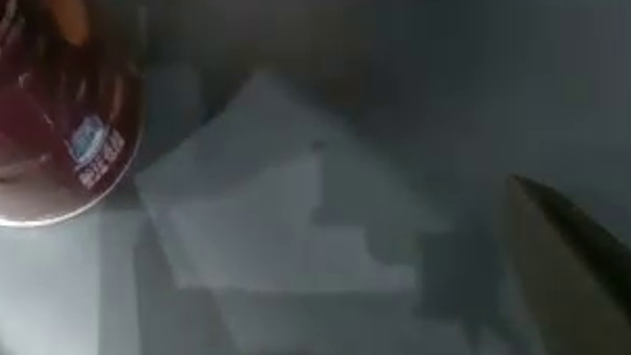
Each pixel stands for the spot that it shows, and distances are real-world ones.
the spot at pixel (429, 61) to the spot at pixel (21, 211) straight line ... 139 millimeters.
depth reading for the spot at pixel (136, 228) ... 204 millimeters.
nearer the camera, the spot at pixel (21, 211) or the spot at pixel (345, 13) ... The spot at pixel (21, 211).
